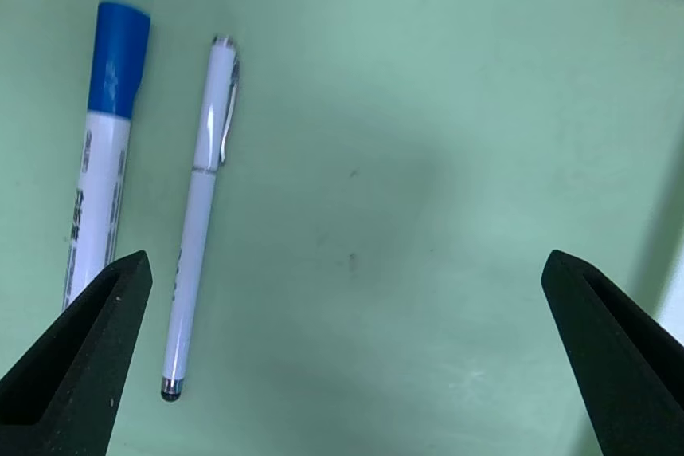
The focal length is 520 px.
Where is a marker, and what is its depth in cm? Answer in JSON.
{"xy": [127, 42], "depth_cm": 18.0}
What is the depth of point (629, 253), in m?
0.19
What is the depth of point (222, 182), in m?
0.20
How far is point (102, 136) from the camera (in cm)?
18.7
